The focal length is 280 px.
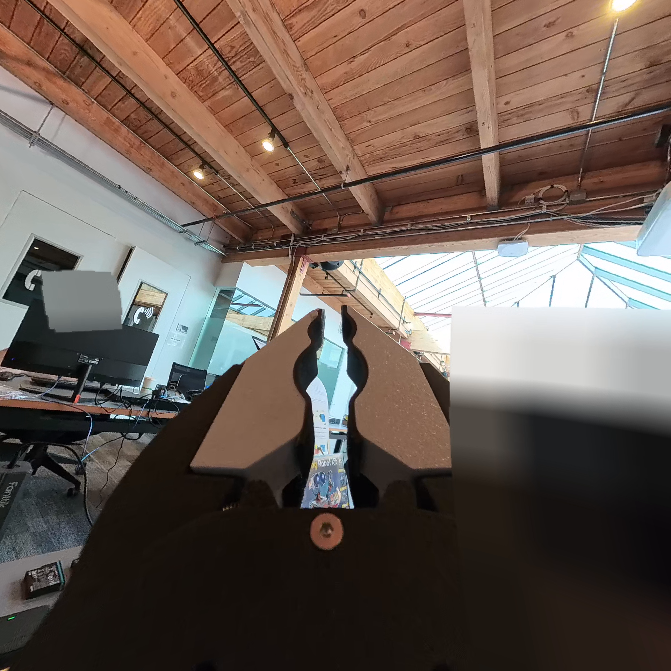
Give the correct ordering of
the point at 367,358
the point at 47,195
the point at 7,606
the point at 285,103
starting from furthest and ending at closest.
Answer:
the point at 47,195 → the point at 285,103 → the point at 7,606 → the point at 367,358

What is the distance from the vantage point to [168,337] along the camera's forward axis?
4.568 meters

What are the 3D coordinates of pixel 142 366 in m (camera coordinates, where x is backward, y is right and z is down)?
(-1.598, -1.096, 0.176)

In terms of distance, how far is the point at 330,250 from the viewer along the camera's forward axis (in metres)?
3.793

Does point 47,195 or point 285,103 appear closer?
point 285,103

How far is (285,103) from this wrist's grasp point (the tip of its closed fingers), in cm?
318.7

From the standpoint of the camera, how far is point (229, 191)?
399.2cm

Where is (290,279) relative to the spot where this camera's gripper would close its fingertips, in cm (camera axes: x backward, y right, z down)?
(-390.0, -64.1, -79.8)

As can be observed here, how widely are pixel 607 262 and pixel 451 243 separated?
4.035 metres

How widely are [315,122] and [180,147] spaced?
2.099 m

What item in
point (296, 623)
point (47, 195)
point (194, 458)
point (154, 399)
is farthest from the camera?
point (47, 195)

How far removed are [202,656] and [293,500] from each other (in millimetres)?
422

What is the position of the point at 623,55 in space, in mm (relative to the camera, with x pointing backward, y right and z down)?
(-1683, 1720, -1676)

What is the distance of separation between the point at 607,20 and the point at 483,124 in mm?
683

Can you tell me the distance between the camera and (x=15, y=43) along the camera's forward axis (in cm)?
257.4

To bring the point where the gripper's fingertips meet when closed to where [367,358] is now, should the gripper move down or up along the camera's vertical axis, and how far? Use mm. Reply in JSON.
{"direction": "down", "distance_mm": 22}

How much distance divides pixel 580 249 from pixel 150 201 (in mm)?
6716

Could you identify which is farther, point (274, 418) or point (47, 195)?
point (47, 195)

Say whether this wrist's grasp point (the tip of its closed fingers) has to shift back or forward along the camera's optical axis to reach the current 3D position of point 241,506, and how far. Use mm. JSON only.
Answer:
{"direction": "back", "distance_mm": 96}

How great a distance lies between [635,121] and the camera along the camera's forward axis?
1.987 meters

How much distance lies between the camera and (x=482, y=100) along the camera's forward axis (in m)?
1.850

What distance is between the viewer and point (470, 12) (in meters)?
1.482

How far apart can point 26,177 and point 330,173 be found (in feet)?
11.141

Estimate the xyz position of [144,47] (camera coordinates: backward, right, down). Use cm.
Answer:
(-232.5, -157.7, -238.2)

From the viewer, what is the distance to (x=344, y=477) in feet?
2.733

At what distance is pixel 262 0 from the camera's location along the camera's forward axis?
1.803m
